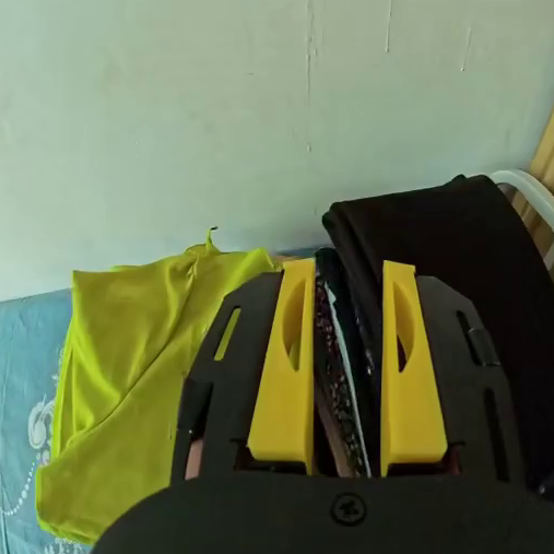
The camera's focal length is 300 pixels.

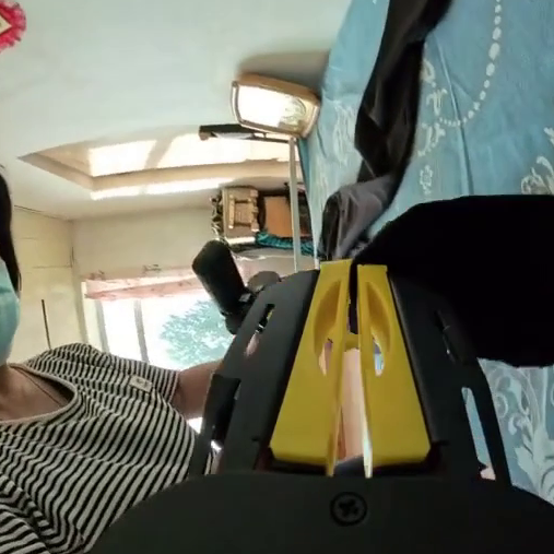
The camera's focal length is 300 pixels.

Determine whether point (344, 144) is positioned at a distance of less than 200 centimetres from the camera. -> yes
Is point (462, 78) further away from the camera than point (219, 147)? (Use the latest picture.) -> no
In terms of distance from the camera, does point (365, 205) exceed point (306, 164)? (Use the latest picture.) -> no
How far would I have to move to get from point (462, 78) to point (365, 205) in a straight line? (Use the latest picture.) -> About 38.2 centimetres.
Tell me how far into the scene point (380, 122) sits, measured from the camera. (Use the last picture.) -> It's 51.5 centimetres away.
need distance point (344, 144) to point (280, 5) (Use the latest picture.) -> ~45.9 centimetres
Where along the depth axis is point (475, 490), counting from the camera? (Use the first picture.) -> That's 4.0 centimetres.
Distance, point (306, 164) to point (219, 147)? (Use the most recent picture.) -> It comes to 95.1 centimetres.
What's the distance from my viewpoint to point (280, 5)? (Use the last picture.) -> Estimated at 66.6 centimetres.
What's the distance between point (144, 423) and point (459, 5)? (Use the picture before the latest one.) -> Straight line: 69.6 centimetres.
